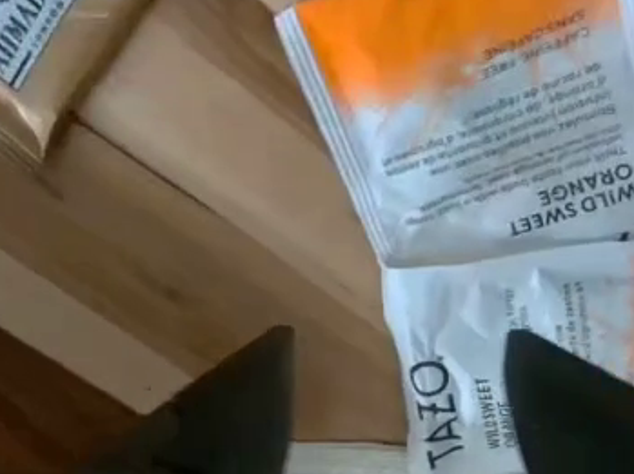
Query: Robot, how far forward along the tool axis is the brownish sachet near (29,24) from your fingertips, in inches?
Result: Approx. 1.3 inches.
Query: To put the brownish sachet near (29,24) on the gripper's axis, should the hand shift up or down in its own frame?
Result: Move up.
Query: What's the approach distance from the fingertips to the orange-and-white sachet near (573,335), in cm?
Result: Still 2.5 centimetres.
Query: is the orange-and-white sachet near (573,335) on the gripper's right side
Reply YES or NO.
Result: YES
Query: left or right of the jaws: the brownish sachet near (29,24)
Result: Pretty sure it's left.
